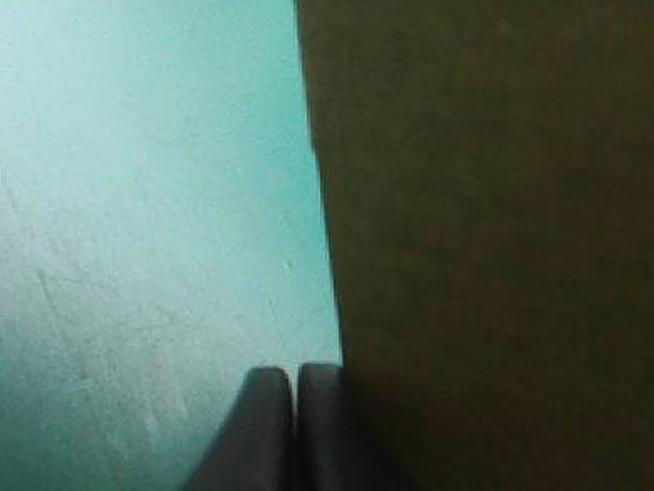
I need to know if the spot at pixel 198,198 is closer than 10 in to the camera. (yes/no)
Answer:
No.
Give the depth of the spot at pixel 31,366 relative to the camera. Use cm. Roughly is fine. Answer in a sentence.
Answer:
The spot at pixel 31,366 appears at a camera distance of 35 cm.
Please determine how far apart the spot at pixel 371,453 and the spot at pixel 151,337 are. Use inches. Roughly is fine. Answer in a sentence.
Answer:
The spot at pixel 151,337 lies at a distance from the spot at pixel 371,453 of about 12 in.
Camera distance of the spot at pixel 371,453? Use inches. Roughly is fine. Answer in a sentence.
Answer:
The camera is separated from the spot at pixel 371,453 by 4 in.
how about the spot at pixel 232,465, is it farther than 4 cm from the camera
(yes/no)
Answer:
Yes.
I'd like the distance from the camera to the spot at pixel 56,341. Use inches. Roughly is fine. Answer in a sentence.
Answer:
From where the picture was taken, the spot at pixel 56,341 is about 14 in away.
